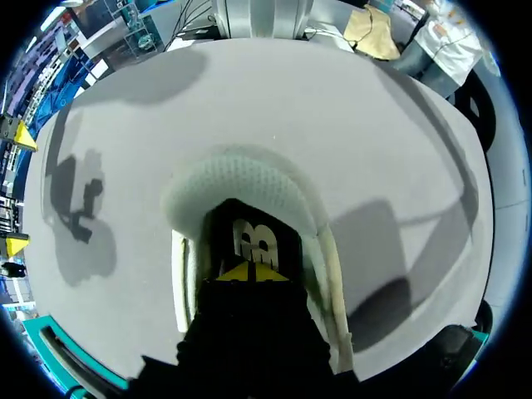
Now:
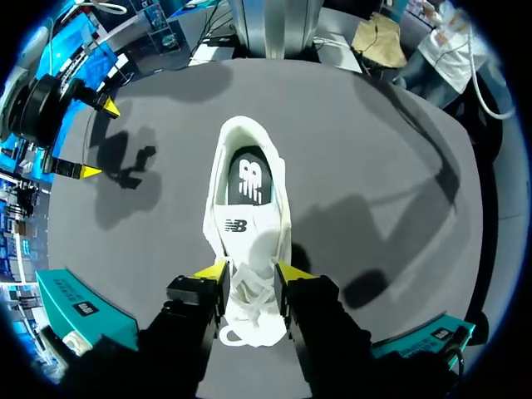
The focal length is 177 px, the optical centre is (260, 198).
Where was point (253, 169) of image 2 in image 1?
[261, 239]
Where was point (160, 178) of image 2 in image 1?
[110, 229]
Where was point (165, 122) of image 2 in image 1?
[115, 139]
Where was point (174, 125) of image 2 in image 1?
[126, 142]
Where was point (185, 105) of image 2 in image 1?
[141, 111]
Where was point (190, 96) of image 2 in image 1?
[149, 96]
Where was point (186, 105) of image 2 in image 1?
[142, 111]
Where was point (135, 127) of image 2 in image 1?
[83, 150]
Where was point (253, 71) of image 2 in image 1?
[240, 54]
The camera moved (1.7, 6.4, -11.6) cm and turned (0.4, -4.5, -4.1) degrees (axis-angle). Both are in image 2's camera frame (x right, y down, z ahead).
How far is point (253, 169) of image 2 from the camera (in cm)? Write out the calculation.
Match in image 1: (261, 239)
Lens distortion: small
With the camera's turn undone = (261, 239) rotated by (-0.4, 4.5, 4.1) degrees = (272, 241)
Disparity in y = 241 - 169 = 72 px
Pixels from centre = 241 - 198 = 43 px
Depth = (focal length × move down - pixels from centre × move ahead) / disparity = (177 × 6.4 - 43 × (-11.6)) / 72 = (1132.8 - (-498.8)) / 72 = 1631.6 / 72 = 22.7 cm
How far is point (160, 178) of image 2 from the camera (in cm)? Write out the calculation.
Match in image 1: (110, 229)
Lens distortion: too large to triangulate
Depth ≈ 28.0 cm
